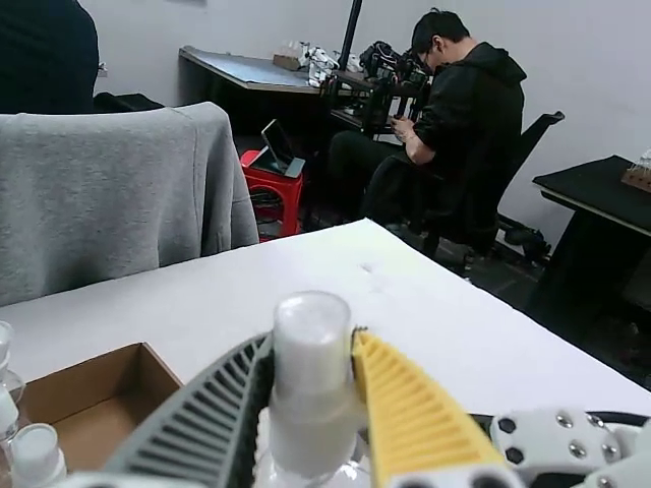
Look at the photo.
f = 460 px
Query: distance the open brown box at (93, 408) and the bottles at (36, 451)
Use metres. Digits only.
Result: 0.20
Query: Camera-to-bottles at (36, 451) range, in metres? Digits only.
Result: 0.21
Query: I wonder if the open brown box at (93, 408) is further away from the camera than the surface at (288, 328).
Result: Yes
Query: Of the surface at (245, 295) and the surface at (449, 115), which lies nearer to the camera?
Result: surface at (245, 295)
